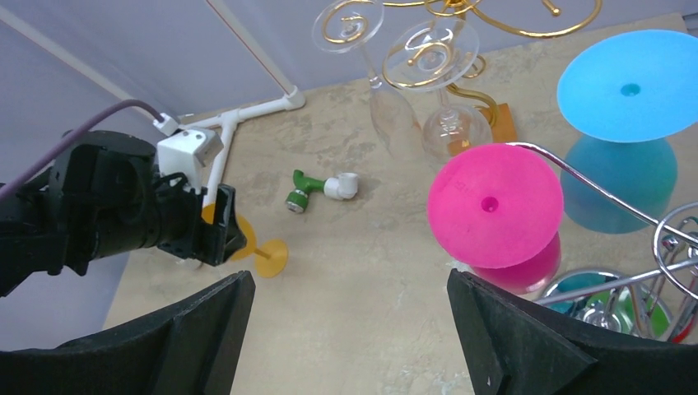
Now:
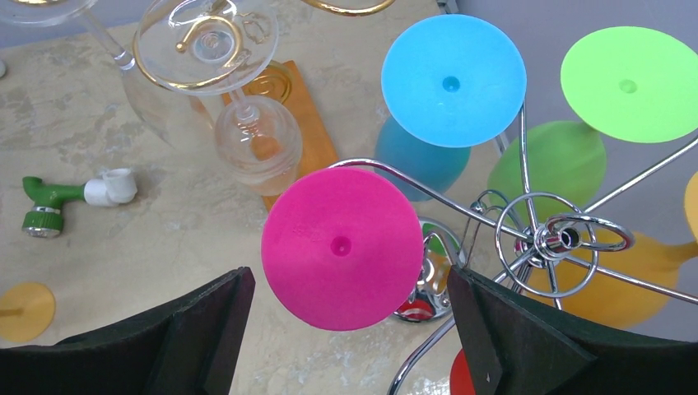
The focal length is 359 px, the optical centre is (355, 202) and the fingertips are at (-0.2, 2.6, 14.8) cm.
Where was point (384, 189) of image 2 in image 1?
[536, 166]
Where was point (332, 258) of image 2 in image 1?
[481, 212]
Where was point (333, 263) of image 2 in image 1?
[481, 216]
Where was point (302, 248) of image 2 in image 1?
[458, 199]
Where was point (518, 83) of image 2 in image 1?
out of view
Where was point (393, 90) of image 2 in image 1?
[570, 97]
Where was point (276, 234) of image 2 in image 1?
[442, 185]
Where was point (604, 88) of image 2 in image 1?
out of view
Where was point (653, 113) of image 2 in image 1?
out of view
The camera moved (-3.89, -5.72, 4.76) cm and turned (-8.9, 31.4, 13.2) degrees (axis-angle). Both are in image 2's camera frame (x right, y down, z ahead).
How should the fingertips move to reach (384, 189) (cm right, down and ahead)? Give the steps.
In image 1: (536, 166)
Lens distortion: small
Corrected for the turn = (536, 166) rotated by (8.9, -31.4, -13.2) degrees = (311, 98)
Disparity in y = 98 - 189 = -91 px
Pixels from centre = 98 - 202 = -104 px
Depth = (focal length * move down - pixels from centre * move ahead) / disparity = (359 * (-5.72) - (-104) * 4.76) / (-91) = (-2053.48 - (-495.04)) / (-91) = -1558.44 / (-91) = 17.1 cm
Right of the camera = (x - centre x) * depth / focal length = (384 - 355) * 17.1 / 359 = 1.4 cm
Down from the camera = (y - centre y) * depth / focal length = (189 - 202) * 17.1 / 359 = -0.6 cm
From the fingertips = (right, down, depth) - fingertips = (1.4, -0.6, 17.1) - (-0.2, 2.6, 14.8) = (1.6, -3.2, 2.3) cm
Would the fingertips close on that exact spot? no
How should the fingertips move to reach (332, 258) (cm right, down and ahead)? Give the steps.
In image 1: (481, 212)
Lens distortion: small
Corrected for the turn = (481, 212) rotated by (8.9, -31.4, -13.2) degrees = (272, 150)
Disparity in y = 150 - 258 = -108 px
Pixels from centre = 150 - 202 = -52 px
Depth = (focal length * move down - pixels from centre * move ahead) / disparity = (359 * (-5.72) - (-52) * 4.76) / (-108) = (-2053.48 - (-247.52)) / (-108) = -1805.96 / (-108) = 16.7 cm
Right of the camera = (x - centre x) * depth / focal length = (332 - 355) * 16.7 / 359 = -1.1 cm
Down from the camera = (y - centre y) * depth / focal length = (258 - 202) * 16.7 / 359 = 2.6 cm
From the fingertips = (right, down, depth) - fingertips = (-1.1, 2.6, 16.7) - (-0.2, 2.6, 14.8) = (-0.9, 0.0, 1.9) cm
Would the fingertips close on that exact spot? maybe
